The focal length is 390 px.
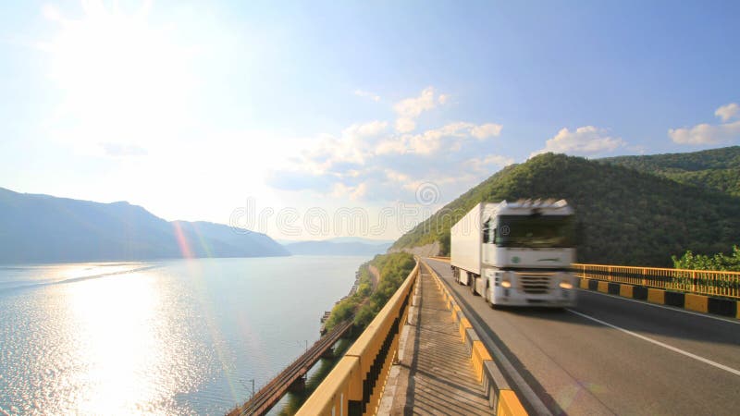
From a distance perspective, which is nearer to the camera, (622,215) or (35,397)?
(35,397)

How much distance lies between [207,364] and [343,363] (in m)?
43.4

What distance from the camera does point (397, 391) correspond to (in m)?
4.89

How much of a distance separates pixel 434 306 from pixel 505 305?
2332 millimetres

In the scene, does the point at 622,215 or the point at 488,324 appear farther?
the point at 622,215

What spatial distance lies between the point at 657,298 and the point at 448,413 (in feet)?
48.3

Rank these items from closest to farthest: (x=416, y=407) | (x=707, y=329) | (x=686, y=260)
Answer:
(x=416, y=407)
(x=707, y=329)
(x=686, y=260)

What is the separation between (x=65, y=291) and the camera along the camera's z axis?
261 ft

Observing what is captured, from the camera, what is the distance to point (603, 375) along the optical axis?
557 cm

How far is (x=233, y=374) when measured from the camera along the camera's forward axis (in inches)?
1481

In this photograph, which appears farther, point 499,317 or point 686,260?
point 686,260

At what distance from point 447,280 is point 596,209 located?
48254 millimetres

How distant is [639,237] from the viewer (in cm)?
5197

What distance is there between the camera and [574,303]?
10992 mm

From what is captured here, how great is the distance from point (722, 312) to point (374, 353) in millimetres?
13247

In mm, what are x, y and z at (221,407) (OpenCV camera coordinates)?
(-12001, 16114, 31531)

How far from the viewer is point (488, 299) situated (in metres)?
12.6

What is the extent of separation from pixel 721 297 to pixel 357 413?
16465 mm

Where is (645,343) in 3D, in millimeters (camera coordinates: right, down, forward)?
(5371, 2645, 7613)

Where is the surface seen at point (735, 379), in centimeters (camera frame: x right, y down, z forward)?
(501, 235, 534)

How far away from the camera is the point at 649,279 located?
1911 centimetres

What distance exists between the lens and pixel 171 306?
67938 mm

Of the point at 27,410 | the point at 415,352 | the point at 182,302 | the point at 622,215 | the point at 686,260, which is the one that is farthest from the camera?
the point at 182,302
